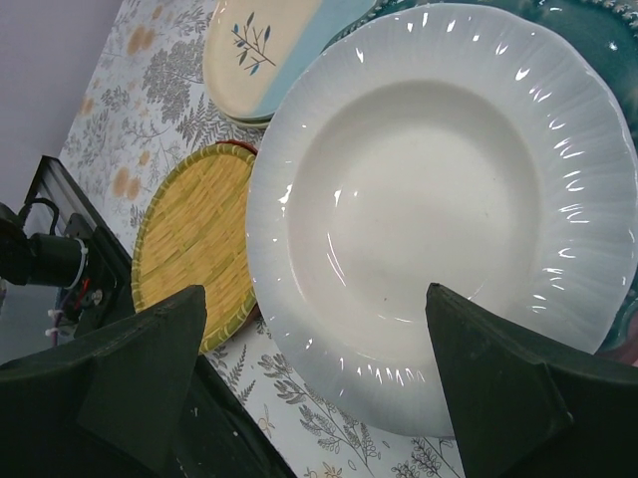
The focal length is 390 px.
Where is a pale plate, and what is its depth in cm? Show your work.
Pixel: (451, 148)
Edge pixels: (264, 314), (618, 106)
Size in the image = sqrt((618 - 264)^2 + (314 - 106)^2) = 411 px
Physical size ≈ 17.8 cm
Depth = focal length * physical size / size in the image = 390 * 17.8 / 411 = 16.9 cm
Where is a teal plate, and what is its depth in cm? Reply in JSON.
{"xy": [601, 29], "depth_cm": 14.4}
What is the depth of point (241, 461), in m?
0.284
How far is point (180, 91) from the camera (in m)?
0.442
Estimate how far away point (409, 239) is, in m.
0.191
